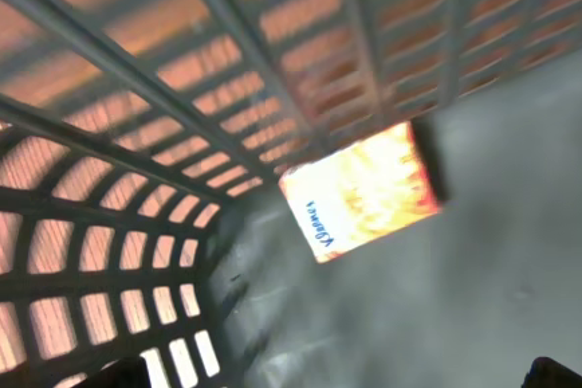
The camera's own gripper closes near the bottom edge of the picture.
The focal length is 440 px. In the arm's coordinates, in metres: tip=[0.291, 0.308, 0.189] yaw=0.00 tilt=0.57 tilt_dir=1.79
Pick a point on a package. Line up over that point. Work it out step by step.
Package: pixel (361, 192)
Going straight down, the gripper lands at: (369, 314)
Error right in the image ≈ -0.003 m
Error up in the image ≈ 0.065 m
Image right, in the arm's axes = (cos(yaw), sin(yaw)) = (cos(0.00), sin(0.00)) = (1.000, 0.000)
Image up, in the arm's axes = (-sin(yaw), cos(yaw)) = (0.000, 1.000)
Move = error right × image right + error up × image up = -0.003 × (1.000, 0.000) + 0.065 × (0.000, 1.000) = (-0.003, 0.065) m
New position = tip + move = (0.291, 0.308) + (-0.003, 0.065) = (0.288, 0.373) m
Length of the move = √((-0.003)² + 0.065²) = 0.065 m
Lined up before the move (within 0.02 m)? 0.065 ≥ 0.02, so no
